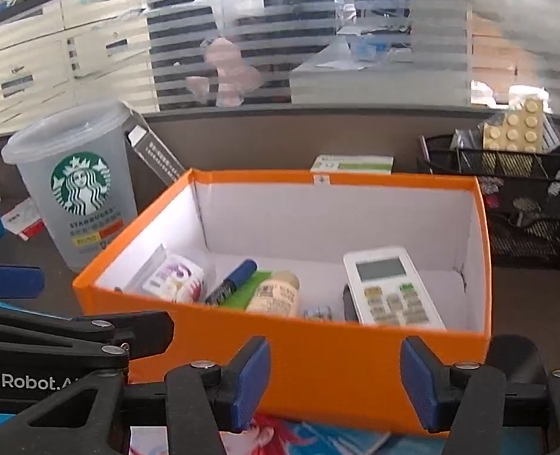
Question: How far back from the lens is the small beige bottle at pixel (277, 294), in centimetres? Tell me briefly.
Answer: The small beige bottle at pixel (277, 294) lies at roughly 37.0 centimetres from the camera.

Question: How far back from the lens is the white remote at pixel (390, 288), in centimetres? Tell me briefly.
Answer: The white remote at pixel (390, 288) lies at roughly 32.5 centimetres from the camera.

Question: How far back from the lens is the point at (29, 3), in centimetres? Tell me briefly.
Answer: The point at (29, 3) lies at roughly 55.4 centimetres from the camera.

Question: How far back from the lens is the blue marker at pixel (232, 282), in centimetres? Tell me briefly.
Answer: The blue marker at pixel (232, 282) lies at roughly 40.9 centimetres from the camera.

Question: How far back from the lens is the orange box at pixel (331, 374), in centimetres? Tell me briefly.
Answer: The orange box at pixel (331, 374) lies at roughly 25.4 centimetres from the camera.

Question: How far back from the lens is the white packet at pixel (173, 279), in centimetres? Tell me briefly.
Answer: The white packet at pixel (173, 279) lies at roughly 37.7 centimetres from the camera.

